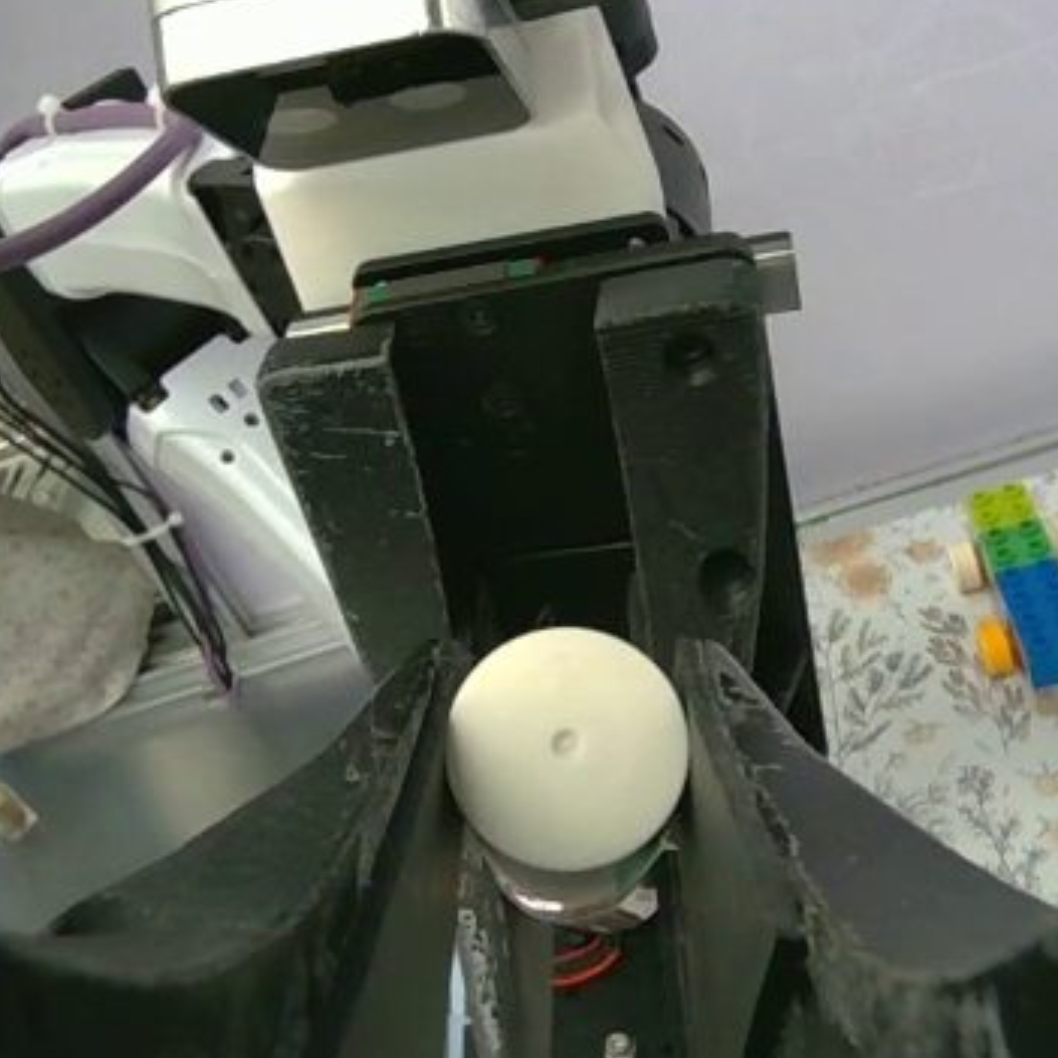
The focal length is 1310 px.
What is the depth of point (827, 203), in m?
0.754
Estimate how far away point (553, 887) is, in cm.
12.4
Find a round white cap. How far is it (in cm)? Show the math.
Pixel: (568, 727)
Edges: (568, 628), (568, 872)
Size in pixels = 872 - 628 = 244 px
Real size ≈ 2.3 cm
Depth = focal length · real size / size in pixels = 1310 · 2.3 / 244 = 12.3 cm
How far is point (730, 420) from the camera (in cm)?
18.2
